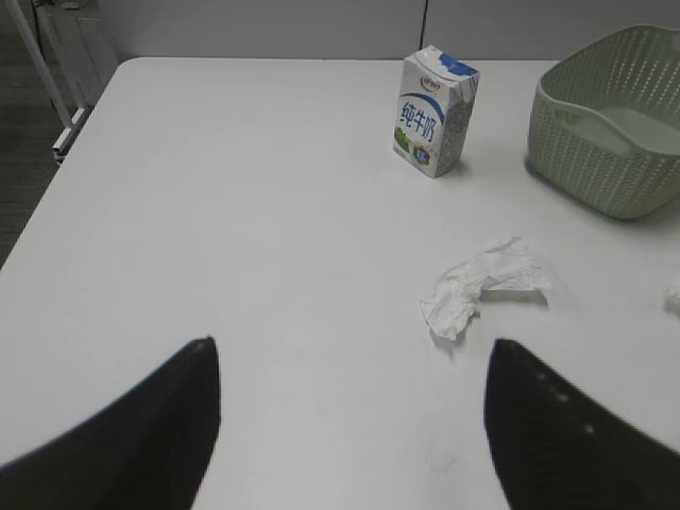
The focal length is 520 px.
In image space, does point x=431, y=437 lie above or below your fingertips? below
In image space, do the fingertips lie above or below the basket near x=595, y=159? below
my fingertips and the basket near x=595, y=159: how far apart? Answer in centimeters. 41.6 centimeters
